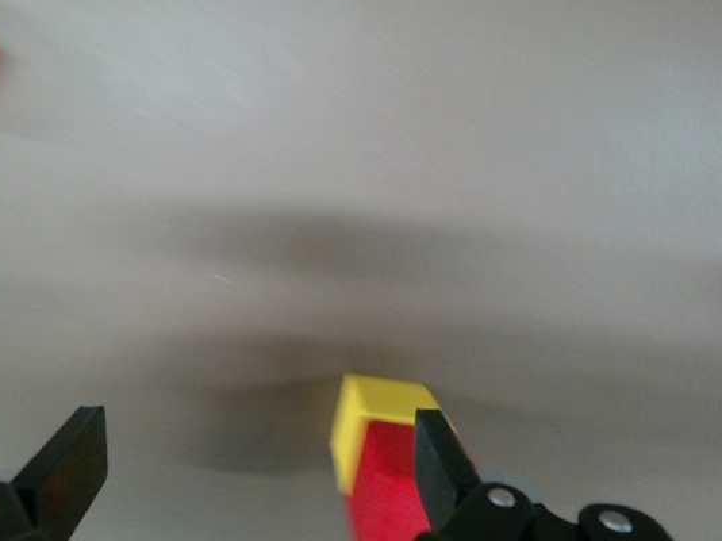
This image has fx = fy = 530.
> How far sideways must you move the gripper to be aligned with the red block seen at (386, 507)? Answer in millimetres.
Right by 51 mm
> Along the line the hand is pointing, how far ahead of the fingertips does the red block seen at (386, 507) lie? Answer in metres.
Approximately 0.06 m
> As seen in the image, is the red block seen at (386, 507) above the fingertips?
No
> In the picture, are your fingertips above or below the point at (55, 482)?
Above
